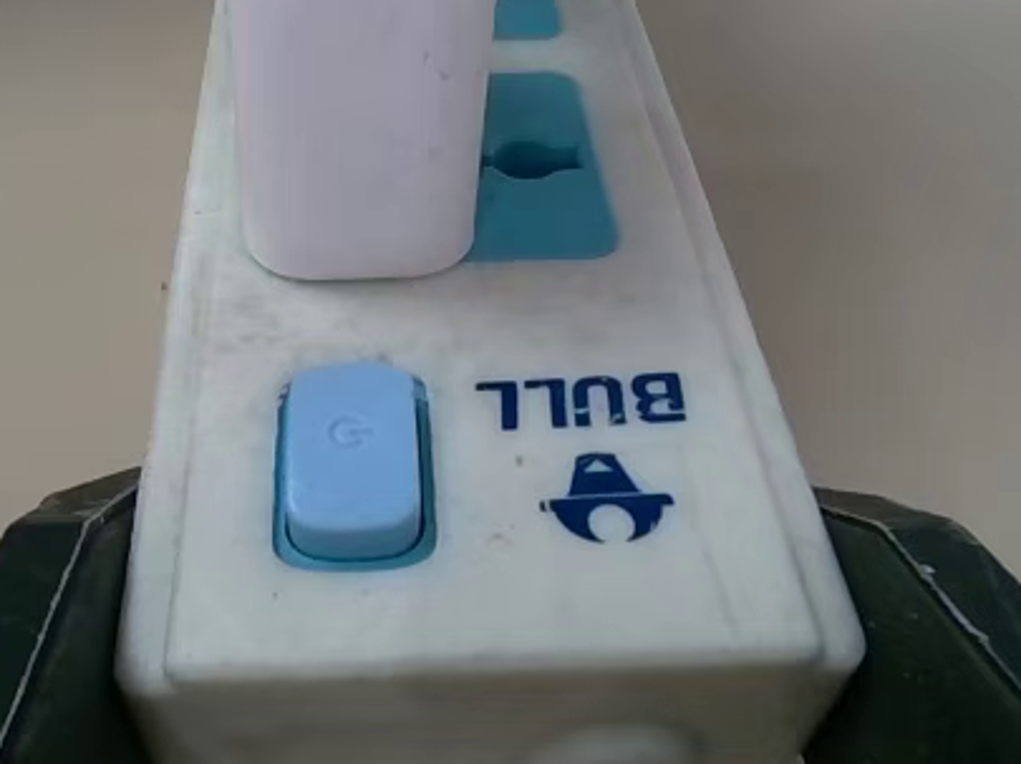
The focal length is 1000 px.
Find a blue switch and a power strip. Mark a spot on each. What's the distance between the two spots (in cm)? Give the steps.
Blue switch: pixel (351, 424), depth ≈ 8.2 cm
Power strip: pixel (576, 581), depth ≈ 7.4 cm
Offset across the image ≈ 2.1 cm
Depth offset = 8.2 − 7.4 = 0.8 cm
Distance = √(offset across the image² + depth offset²) = √(2.1² + 0.8²) = 2.2 cm
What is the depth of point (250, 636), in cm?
7.2
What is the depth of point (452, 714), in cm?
7.4
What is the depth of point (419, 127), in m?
0.085
